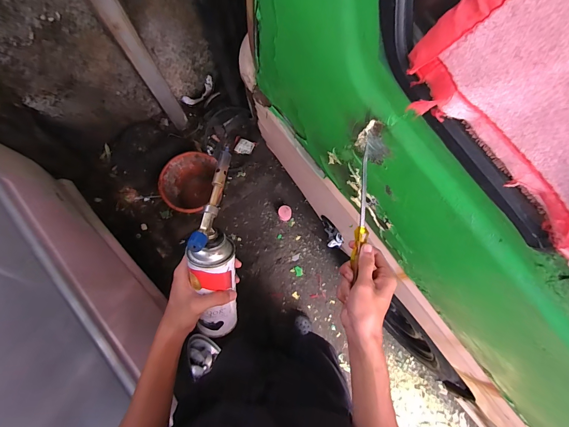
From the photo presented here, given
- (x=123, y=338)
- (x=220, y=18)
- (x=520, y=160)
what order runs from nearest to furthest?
(x=520, y=160)
(x=123, y=338)
(x=220, y=18)

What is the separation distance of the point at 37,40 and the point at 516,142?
1.215m

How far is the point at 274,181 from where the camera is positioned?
1515mm

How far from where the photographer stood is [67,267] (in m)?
0.713

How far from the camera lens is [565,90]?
229mm

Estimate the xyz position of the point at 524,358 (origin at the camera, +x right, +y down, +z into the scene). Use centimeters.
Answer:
(37.5, 22.6, 47.9)

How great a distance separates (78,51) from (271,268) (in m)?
1.078

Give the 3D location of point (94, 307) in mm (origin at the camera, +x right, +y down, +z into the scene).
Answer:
(-434, 215, 702)

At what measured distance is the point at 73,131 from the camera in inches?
49.60

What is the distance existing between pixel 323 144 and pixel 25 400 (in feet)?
2.029

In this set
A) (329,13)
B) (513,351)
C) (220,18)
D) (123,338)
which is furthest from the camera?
(220,18)

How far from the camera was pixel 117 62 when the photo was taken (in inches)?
45.13

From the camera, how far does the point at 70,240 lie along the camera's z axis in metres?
0.778

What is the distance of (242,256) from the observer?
143.8 centimetres

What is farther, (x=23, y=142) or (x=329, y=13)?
(x=23, y=142)

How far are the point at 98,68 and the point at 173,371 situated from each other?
112.7cm

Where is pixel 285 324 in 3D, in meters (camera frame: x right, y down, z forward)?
(0.005, 0.492, 1.360)

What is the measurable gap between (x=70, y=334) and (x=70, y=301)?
3.68 inches

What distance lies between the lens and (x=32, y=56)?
3.077ft

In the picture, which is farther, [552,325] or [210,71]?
[210,71]

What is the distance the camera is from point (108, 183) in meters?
1.445

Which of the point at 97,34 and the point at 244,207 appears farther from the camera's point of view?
the point at 244,207

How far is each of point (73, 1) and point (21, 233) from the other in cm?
70.4
